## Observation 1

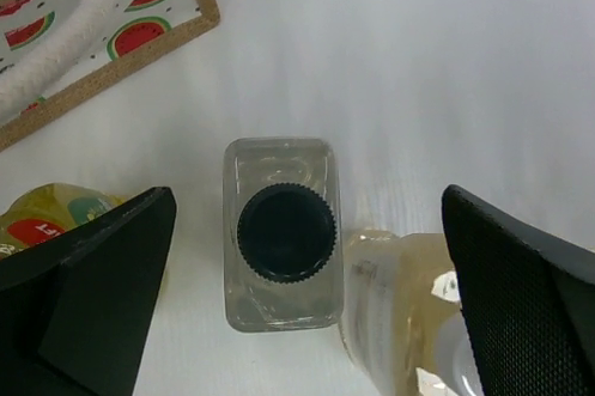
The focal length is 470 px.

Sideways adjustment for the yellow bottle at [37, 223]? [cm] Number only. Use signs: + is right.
-10.2
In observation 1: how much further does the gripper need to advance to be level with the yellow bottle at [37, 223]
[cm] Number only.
0.7
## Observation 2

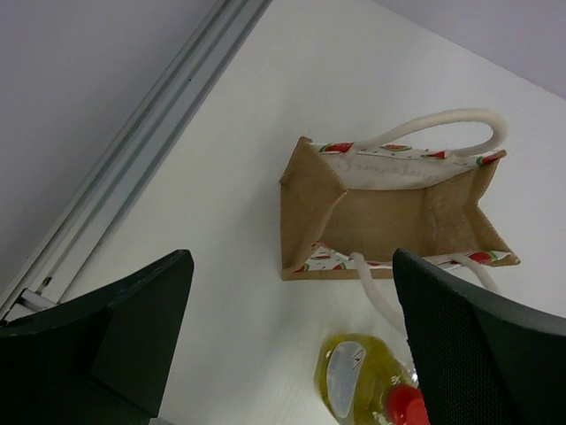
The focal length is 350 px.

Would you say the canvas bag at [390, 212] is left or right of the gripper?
right
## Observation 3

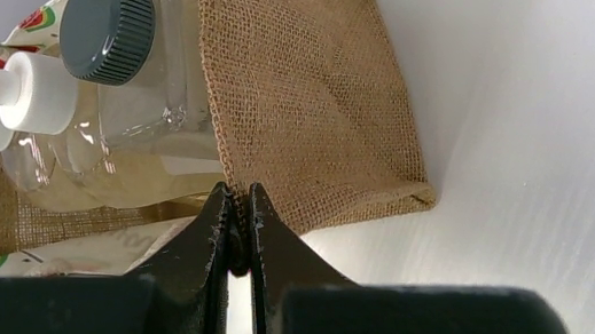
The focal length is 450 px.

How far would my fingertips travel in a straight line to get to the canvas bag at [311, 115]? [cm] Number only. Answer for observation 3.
4.5
